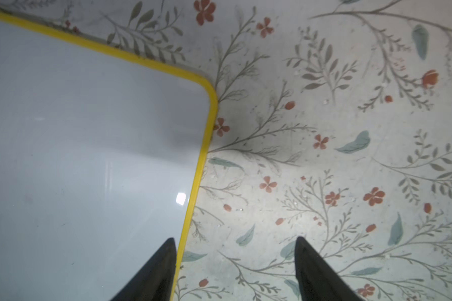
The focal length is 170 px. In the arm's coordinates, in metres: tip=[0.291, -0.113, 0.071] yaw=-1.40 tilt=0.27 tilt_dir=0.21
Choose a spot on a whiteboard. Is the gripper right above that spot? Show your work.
Whiteboard: pixel (99, 121)
Going straight down, the gripper lands at: (234, 196)
Gap right in the image ~ -0.114 m
Gap up in the image ~ 0.063 m
Image right, in the arm's axes = (cos(yaw), sin(yaw)) = (cos(-1.40), sin(-1.40)) = (0.170, -0.985)
Image up, in the arm's axes = (-sin(yaw), cos(yaw)) = (0.985, 0.170)
Move = gap right * image right + gap up * image up = -0.114 * (0.170, -0.985) + 0.063 * (0.985, 0.170) = (0.043, 0.123) m
New position = tip + move = (0.291, -0.113) + (0.043, 0.123) = (0.334, 0.010) m
Length of the move = sqrt(0.043**2 + 0.123**2) = 0.130 m
Lined up (within 0.02 m)? 0.130 >= 0.02, so no
